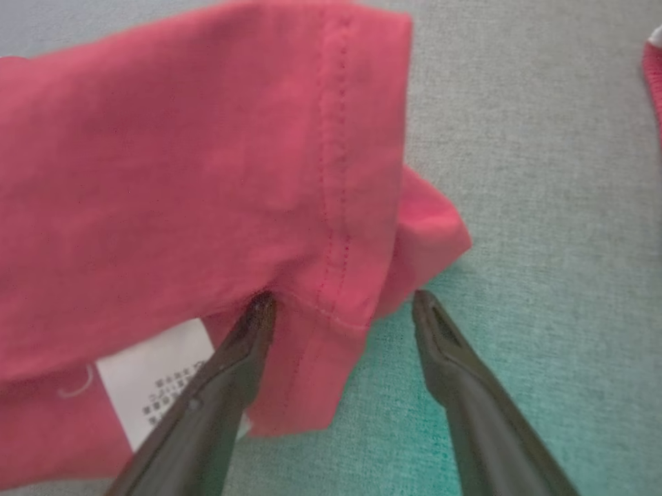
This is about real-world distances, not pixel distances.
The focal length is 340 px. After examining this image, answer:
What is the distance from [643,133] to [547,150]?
42 millimetres

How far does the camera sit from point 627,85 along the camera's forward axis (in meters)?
0.152

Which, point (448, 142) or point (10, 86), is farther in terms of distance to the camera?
point (448, 142)

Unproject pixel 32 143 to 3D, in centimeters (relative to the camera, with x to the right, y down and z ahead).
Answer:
(-5.7, -2.0, 6.6)

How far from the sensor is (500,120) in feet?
0.505

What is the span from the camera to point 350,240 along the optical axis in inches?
3.34

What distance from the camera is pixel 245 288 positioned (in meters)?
0.090

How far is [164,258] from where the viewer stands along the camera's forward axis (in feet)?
0.267

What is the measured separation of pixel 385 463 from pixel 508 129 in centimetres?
14.6

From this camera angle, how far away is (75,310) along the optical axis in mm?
76

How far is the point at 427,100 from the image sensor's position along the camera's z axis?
0.166 meters

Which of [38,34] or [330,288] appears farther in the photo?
[38,34]

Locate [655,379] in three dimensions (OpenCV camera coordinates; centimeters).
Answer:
(10.8, 4.4, 10.4)

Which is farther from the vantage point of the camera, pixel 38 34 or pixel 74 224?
pixel 38 34

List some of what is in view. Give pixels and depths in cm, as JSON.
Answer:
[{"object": "white care label", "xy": [152, 385], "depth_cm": 8.1}]

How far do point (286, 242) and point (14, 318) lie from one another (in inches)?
2.42

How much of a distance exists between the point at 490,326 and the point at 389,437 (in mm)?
53

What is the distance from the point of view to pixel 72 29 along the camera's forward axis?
0.891 feet
